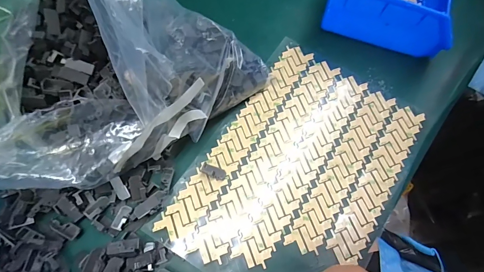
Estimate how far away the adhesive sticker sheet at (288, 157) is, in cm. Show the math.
Opposite edges: (312, 53), (198, 264)
Real size ~ 22.8 cm
Size in the image = sqrt((312 - 198)**2 + (264 - 53)**2) = 240 px
Focal length ~ 300 px
Distance from the camera = focal length * real size / size in the image = 300 * 22.8 / 240 = 28.5 cm
